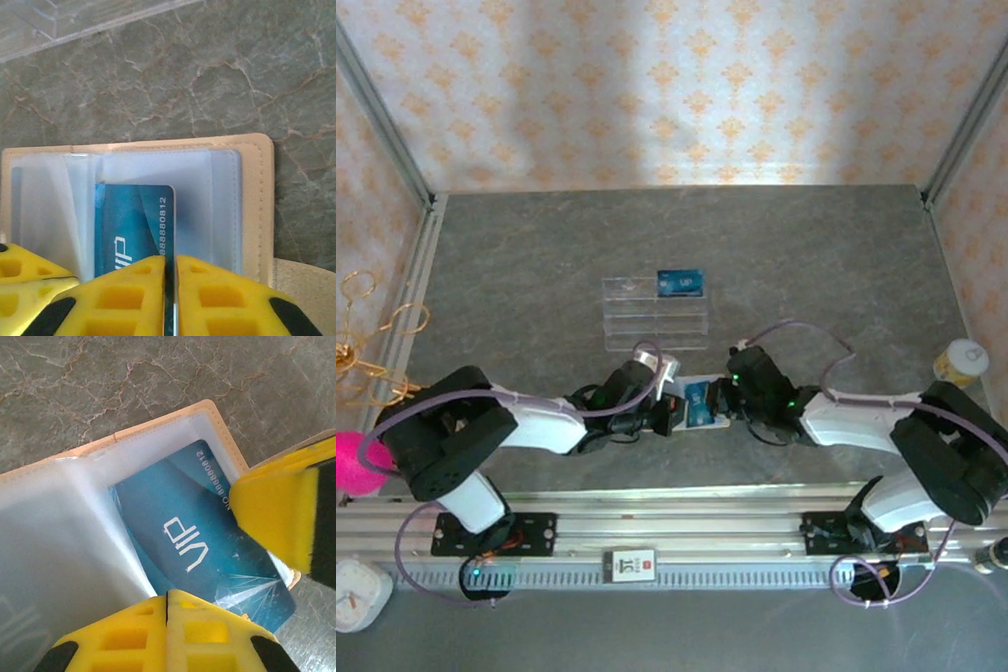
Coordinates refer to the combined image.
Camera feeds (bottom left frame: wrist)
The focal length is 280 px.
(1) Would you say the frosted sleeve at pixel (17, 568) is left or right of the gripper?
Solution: Left.
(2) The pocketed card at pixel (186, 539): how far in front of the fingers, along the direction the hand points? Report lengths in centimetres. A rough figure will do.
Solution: 2 centimetres.
